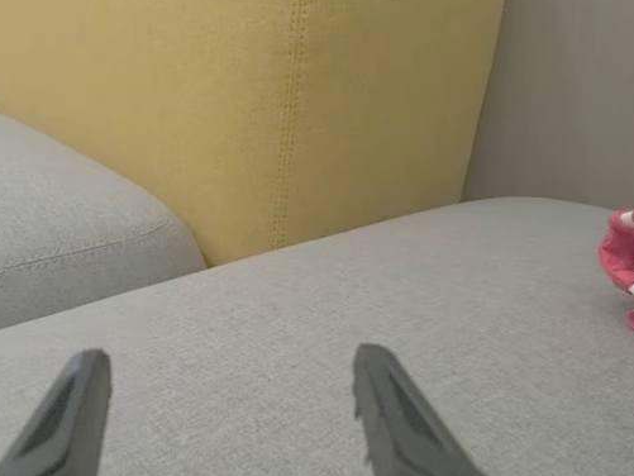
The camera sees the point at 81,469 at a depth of 7.8 cm.
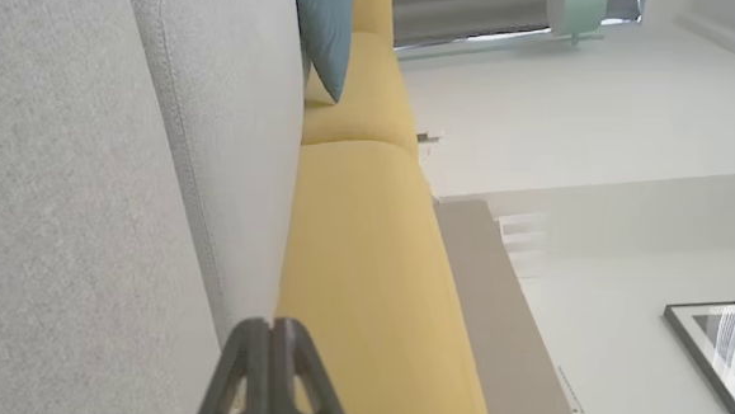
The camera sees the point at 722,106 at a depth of 265.6 cm.
